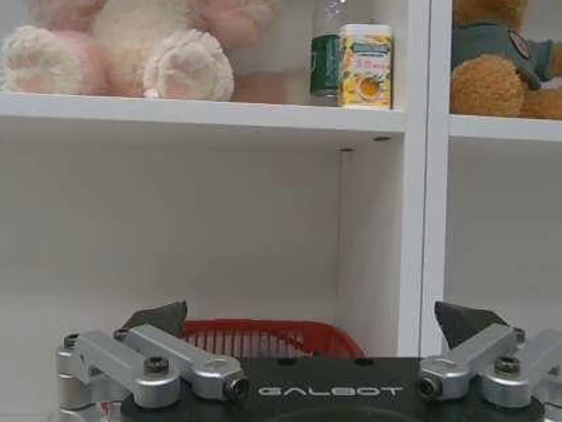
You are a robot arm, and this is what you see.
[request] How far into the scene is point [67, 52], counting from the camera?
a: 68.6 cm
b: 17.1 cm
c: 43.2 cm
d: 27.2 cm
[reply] c: 43.2 cm
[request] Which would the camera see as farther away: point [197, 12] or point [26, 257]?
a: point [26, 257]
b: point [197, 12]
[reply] a: point [26, 257]
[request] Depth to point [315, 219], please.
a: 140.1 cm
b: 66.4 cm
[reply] b: 66.4 cm
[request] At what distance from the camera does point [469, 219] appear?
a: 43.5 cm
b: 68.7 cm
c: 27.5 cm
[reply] b: 68.7 cm
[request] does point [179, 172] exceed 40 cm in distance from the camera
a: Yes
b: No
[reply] a: Yes
